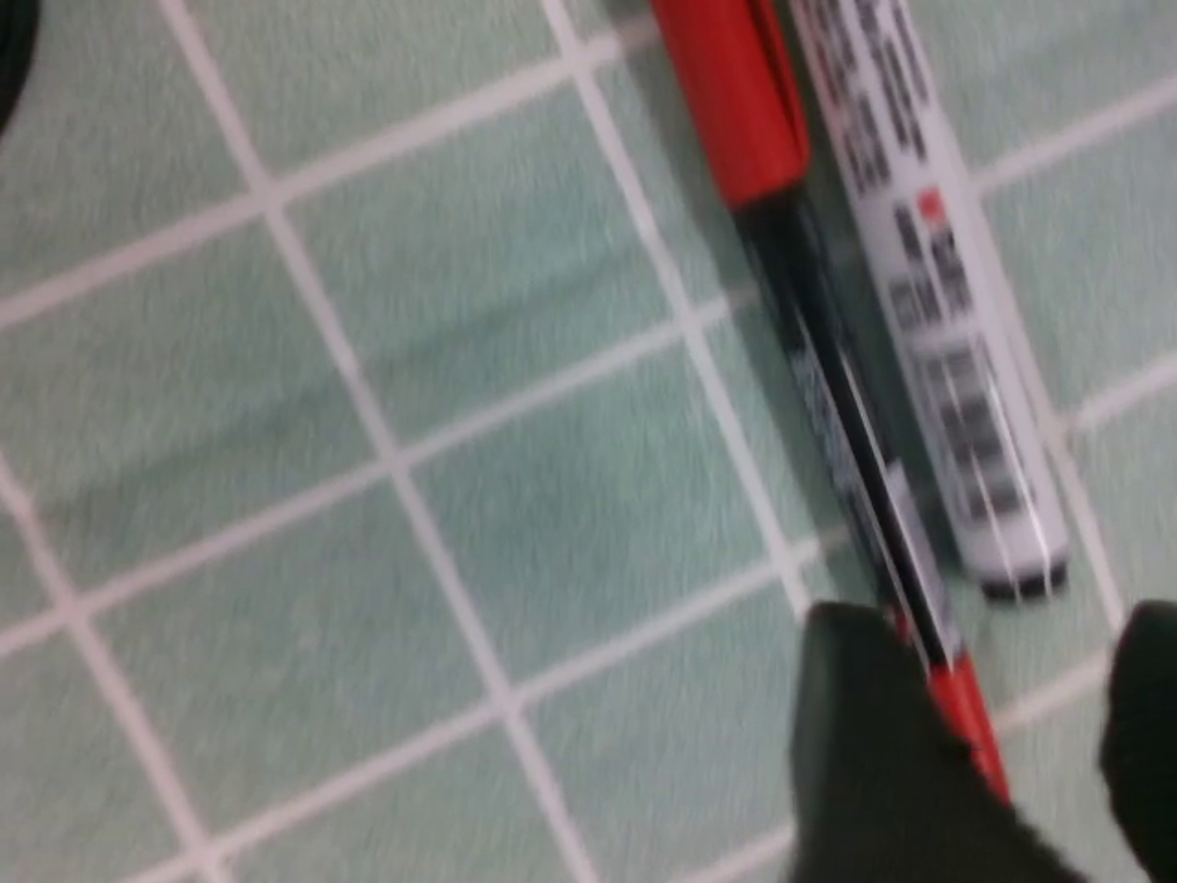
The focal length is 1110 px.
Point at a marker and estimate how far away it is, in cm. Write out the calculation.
Position in the image: (933, 276)
Edge pixels: (883, 308), (993, 274)
Size in the image = sqrt((993 - 883)**2 + (308 - 274)**2) = 115 px
Physical size ~ 1.6 cm
Distance = focal length * physical size / size in the image = 1110 * 1.6 / 115 = 15.4 cm
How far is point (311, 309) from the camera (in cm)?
15.2
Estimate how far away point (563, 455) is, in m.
0.160
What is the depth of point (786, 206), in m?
0.155
